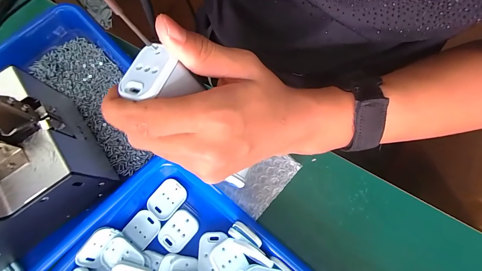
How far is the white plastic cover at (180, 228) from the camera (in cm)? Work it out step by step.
Edge pixels: (192, 215), (164, 247)
Actual span: about 4.3 cm
Apparent span = sqrt((192 - 164)^2 + (247 - 215)^2) = 43 px
Focal length: about 260 px
Depth = focal length * actual span / apparent span = 260 * 4.3 / 43 = 26.0 cm
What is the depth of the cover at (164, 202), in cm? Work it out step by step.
Edge pixels: (181, 184), (154, 214)
Actual span: about 4.2 cm
Apparent span = sqrt((181 - 154)^2 + (214 - 184)^2) = 40 px
Depth = focal length * actual span / apparent span = 260 * 4.2 / 40 = 27.3 cm
